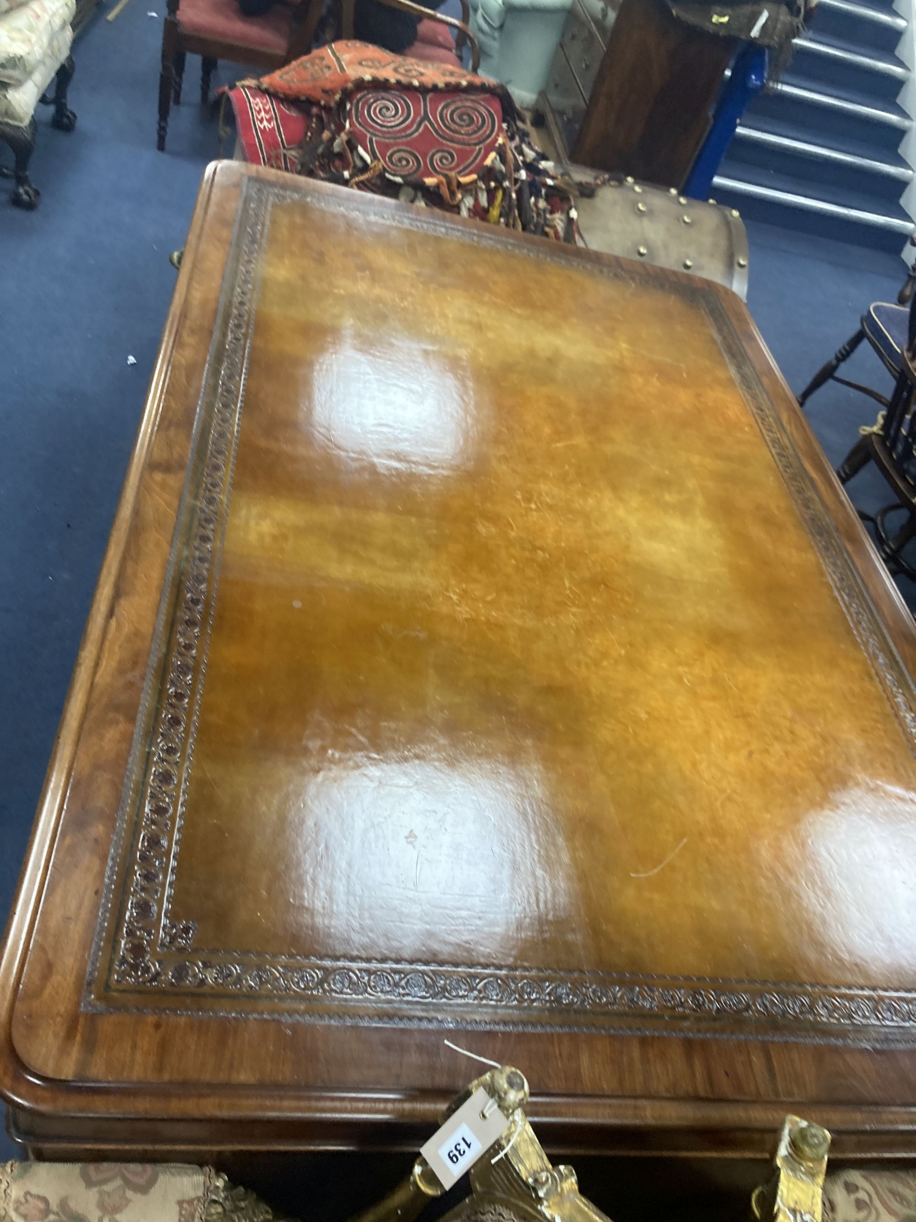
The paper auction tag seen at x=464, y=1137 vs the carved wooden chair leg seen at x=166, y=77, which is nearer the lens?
the paper auction tag
